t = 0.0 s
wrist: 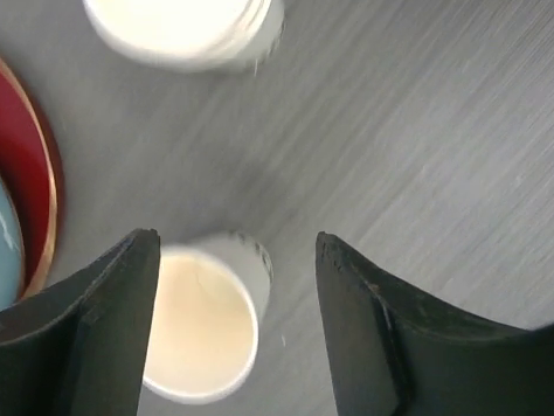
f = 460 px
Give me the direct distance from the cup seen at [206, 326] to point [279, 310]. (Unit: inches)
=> It comes to 2.3 inches.
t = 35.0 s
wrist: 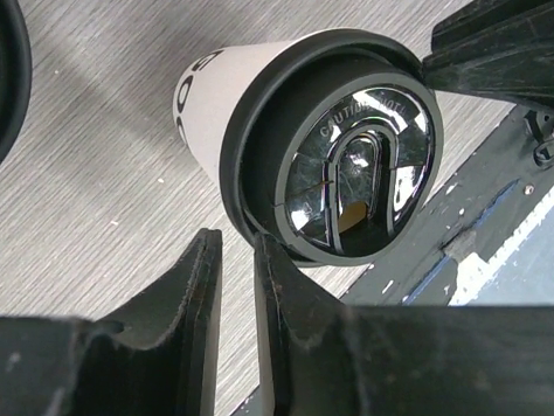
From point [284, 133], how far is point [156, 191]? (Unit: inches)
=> About 5.4 inches, straight-line.
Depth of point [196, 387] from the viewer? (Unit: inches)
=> The depth is 2.9 inches.
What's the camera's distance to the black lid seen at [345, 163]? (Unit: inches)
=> Estimated at 6.2 inches.
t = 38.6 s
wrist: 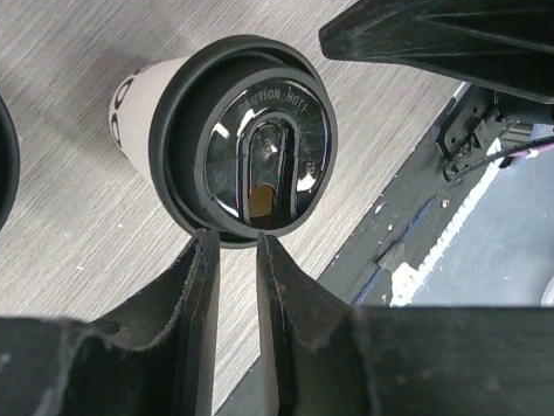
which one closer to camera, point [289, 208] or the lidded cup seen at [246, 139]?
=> The closer one is the lidded cup seen at [246, 139].
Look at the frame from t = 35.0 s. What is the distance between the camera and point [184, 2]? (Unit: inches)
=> It's 8.9 inches away.
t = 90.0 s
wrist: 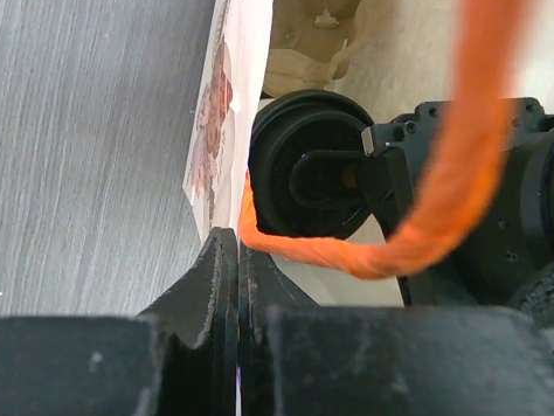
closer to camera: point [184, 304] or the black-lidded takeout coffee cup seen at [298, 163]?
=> Point [184, 304] is closer to the camera.
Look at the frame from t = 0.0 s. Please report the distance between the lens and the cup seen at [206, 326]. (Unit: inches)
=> The cup seen at [206, 326] sits about 13.3 inches away.
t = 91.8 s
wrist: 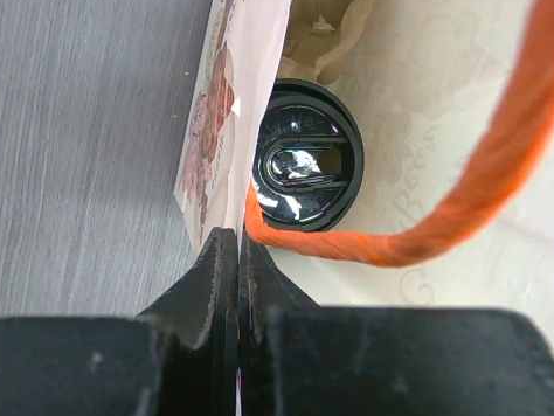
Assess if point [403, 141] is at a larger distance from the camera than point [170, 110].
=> No
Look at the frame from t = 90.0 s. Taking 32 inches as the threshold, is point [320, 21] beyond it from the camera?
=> No
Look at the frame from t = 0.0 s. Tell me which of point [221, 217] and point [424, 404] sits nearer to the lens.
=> It looks like point [424, 404] is nearer.
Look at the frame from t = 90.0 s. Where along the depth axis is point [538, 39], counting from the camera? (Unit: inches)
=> Close to 16.9 inches.
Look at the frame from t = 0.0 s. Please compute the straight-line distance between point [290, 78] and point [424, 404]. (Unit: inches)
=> My estimate is 11.6 inches.
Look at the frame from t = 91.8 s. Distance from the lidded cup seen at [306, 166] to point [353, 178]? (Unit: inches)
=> I'd say 1.0 inches.
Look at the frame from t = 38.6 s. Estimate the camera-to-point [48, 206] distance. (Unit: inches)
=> About 10.0 inches.
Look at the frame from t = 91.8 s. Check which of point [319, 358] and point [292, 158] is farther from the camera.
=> I'd go with point [292, 158].
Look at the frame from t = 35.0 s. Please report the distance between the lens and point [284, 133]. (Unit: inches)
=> Its depth is about 5.4 inches.
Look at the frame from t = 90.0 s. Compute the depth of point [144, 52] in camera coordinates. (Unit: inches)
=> It's 13.4 inches away.
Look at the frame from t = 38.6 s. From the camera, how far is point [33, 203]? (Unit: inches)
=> It's roughly 9.7 inches from the lens.
